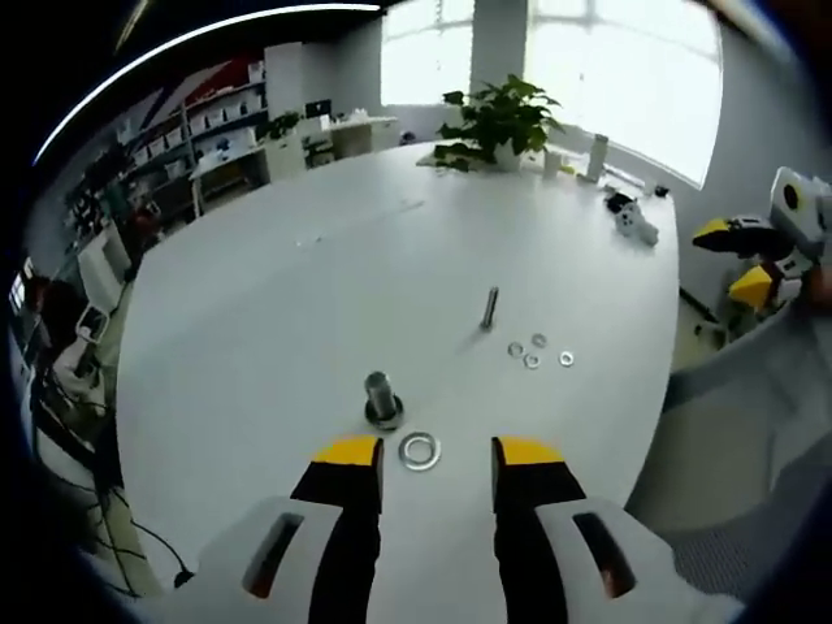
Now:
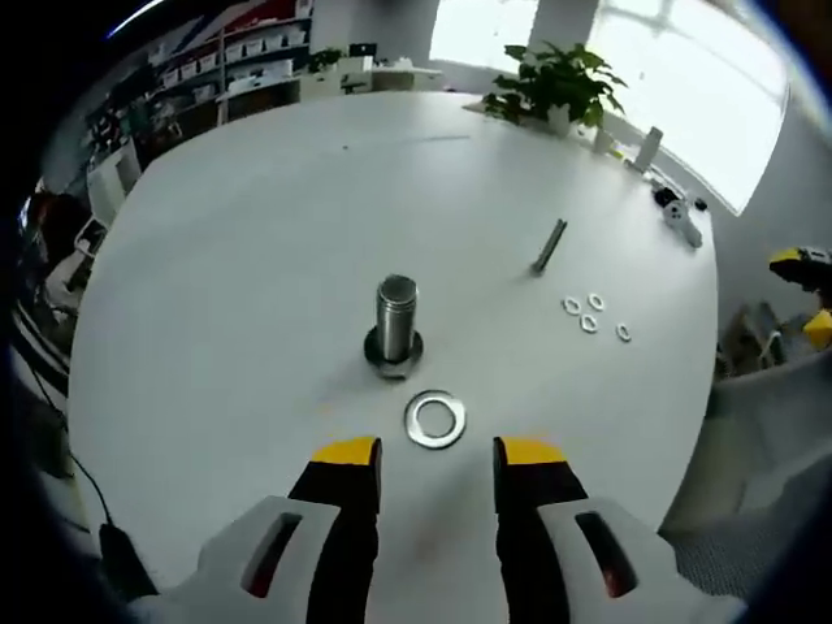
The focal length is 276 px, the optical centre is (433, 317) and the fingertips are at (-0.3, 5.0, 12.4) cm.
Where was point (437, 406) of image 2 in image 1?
[420, 443]
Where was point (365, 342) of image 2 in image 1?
[364, 410]
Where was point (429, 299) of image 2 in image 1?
[404, 370]
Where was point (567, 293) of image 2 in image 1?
[513, 339]
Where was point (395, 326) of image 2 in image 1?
[381, 399]
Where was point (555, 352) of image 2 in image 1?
[504, 390]
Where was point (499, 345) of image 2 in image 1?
[460, 394]
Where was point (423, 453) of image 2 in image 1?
[413, 475]
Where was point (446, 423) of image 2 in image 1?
[428, 453]
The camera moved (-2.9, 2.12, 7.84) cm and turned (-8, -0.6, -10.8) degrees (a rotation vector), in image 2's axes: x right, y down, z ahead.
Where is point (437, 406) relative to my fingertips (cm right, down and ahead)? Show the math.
Same point in image 1: (420, 443)
Lens distortion: too large to triangulate
Depth ≈ 15.8 cm
Right of the camera ≈ 0.2 cm
Down from the camera ≈ 5.3 cm
From the fingertips = (right, down, depth) - fingertips = (0.2, 5.3, 15.8) - (-0.3, 5.0, 12.4) = (0.5, 0.3, 3.4) cm
If I closed now, would that point be between the fingertips? no
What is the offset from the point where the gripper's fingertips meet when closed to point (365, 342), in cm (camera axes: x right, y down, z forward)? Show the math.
Same point in image 1: (364, 410)
Lens distortion: too large to triangulate
Depth ≈ 15.7 cm
Right of the camera = (x - centre x) × depth / focal length = (365 - 433) × 15.7 / 276 = -3.9 cm
Down from the camera = (y - centre y) × depth / focal length = (342 - 317) × 15.7 / 276 = 1.4 cm
From the fingertips = (right, down, depth) - fingertips = (-3.9, 1.4, 15.7) - (-0.3, 5.0, 12.4) = (-3.6, -3.6, 3.3) cm
If I closed now, would that point be between the fingertips? no
